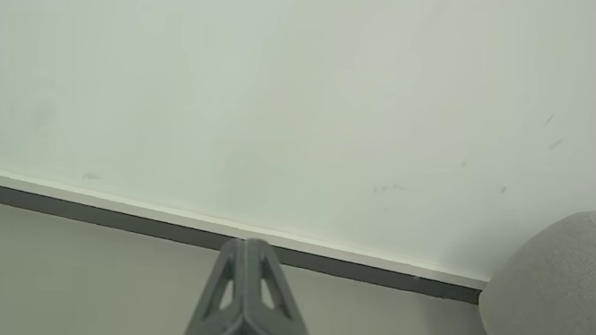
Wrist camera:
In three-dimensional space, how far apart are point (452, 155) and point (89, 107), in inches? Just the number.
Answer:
22.6
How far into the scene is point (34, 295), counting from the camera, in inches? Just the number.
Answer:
23.0
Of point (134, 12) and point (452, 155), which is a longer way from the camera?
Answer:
point (452, 155)
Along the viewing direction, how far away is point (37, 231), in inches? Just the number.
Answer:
27.0
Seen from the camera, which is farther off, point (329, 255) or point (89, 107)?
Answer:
point (329, 255)
